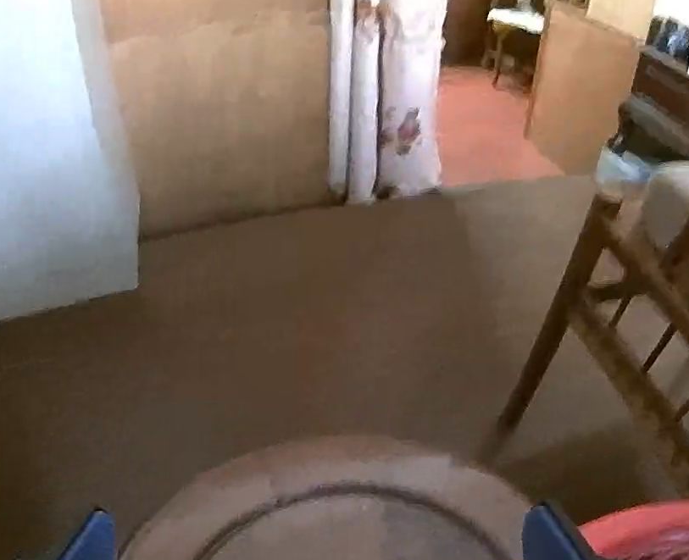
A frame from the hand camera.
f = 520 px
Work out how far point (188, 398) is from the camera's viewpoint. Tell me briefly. The range from the camera to point (188, 398) is 32.8 inches.
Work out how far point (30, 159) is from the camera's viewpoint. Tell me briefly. The range from the camera to point (30, 159) is 30.4 inches.
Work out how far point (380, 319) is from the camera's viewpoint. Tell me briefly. The range from the camera to point (380, 319) is 39.8 inches.
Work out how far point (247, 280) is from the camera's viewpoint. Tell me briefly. The range from the camera to point (247, 280) is 42.5 inches.
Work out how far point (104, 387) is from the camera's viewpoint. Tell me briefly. The range from the camera to point (104, 387) is 32.8 inches.
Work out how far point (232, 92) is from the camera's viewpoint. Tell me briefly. The range from the camera to point (232, 92) is 48.2 inches.
